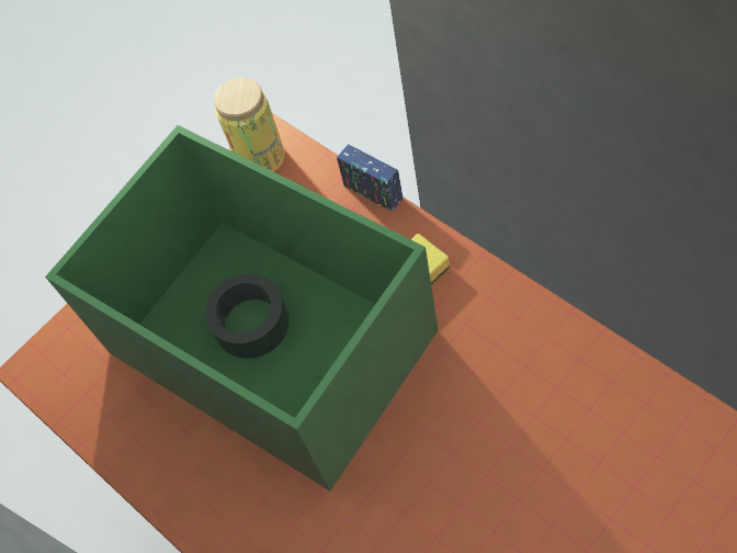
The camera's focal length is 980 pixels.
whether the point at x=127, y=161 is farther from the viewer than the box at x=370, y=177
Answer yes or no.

yes

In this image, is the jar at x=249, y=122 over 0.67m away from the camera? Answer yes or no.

yes

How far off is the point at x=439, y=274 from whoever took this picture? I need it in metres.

1.36m

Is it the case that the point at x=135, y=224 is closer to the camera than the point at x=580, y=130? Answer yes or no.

yes

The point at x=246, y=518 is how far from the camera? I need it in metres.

1.23m

